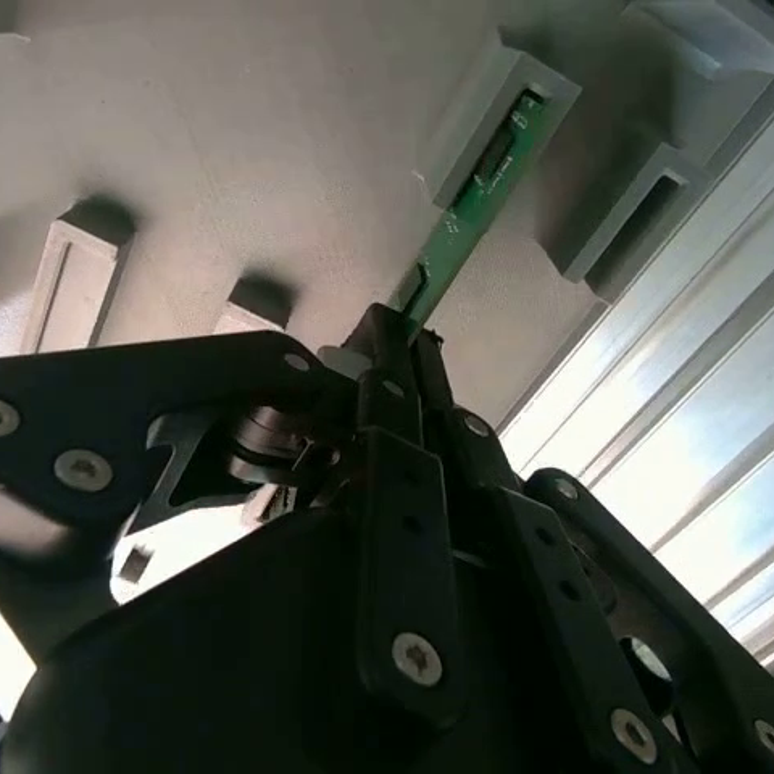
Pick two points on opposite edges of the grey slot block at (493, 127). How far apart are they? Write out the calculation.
True span: about 3.8 cm
Endpoints: (441, 206), (538, 60)
Apparent span = sqrt((538 - 441)^2 + (206 - 60)^2) = 175 px
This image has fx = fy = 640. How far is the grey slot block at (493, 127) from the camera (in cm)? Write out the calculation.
Distance = focal length * true span / apparent span = 640 * 3.8 / 175 = 13.9 cm
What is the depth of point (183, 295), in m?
0.180
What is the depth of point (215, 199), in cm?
16.6
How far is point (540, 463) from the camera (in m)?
0.209
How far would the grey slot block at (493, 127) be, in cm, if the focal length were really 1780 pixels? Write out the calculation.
Distance = focal length * true span / apparent span = 1780 * 3.8 / 175 = 38.7 cm
